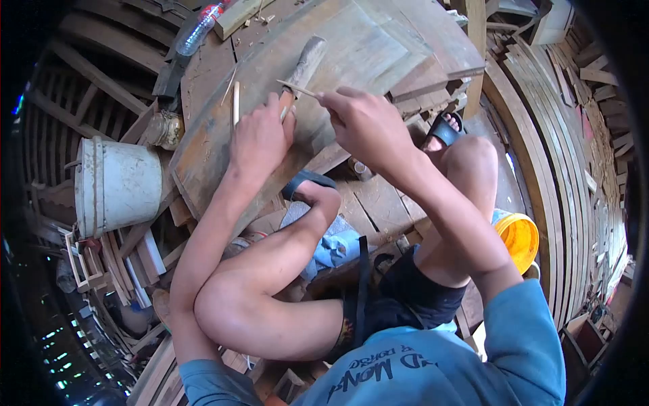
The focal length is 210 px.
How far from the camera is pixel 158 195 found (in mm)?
497

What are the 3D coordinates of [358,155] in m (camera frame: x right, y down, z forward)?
(0.041, -0.058, 0.223)

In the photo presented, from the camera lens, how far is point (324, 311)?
1.170 feet

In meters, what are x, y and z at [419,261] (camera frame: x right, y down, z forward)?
(0.191, 0.105, 0.368)

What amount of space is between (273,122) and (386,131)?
142 millimetres

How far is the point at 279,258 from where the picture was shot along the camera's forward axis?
325 millimetres

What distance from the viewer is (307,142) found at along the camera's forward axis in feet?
1.020

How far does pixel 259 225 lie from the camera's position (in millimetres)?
1110

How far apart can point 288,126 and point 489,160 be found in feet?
0.997

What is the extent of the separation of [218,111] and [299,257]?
1.071ft

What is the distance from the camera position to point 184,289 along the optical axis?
22.5 centimetres

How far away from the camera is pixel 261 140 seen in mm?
246

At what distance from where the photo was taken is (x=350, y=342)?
377 mm

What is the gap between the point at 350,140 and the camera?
0.213 meters

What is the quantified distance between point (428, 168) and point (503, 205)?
1.008 m

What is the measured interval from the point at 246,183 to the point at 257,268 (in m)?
0.126

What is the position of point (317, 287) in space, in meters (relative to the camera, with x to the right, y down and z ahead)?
(-0.013, 0.225, 0.560)

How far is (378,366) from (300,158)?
31.5 cm
